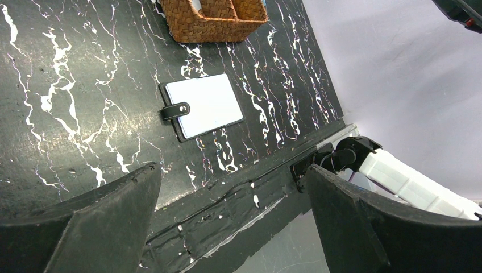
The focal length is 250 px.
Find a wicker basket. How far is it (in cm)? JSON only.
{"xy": [228, 19], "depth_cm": 42.8}
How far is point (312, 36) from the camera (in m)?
0.783
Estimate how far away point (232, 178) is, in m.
0.467
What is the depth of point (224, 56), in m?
0.517
